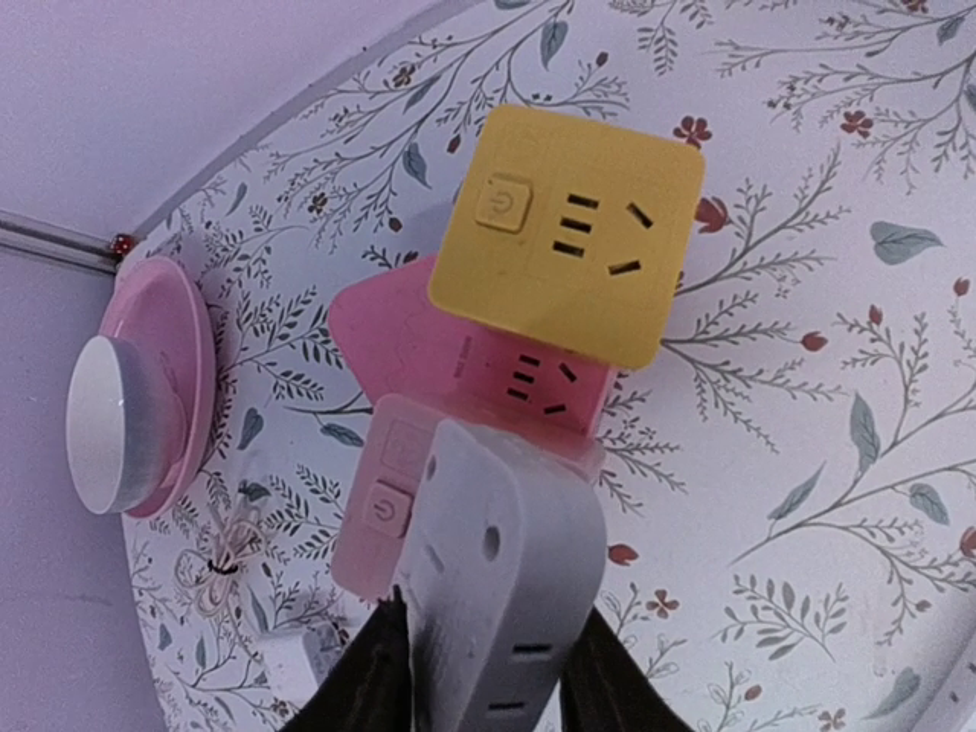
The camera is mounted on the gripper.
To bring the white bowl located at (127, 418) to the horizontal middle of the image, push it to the right.
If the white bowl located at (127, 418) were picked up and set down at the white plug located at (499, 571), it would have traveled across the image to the right.
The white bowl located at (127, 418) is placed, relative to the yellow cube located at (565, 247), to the left in this shot.
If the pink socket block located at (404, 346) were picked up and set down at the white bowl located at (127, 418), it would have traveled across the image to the left.
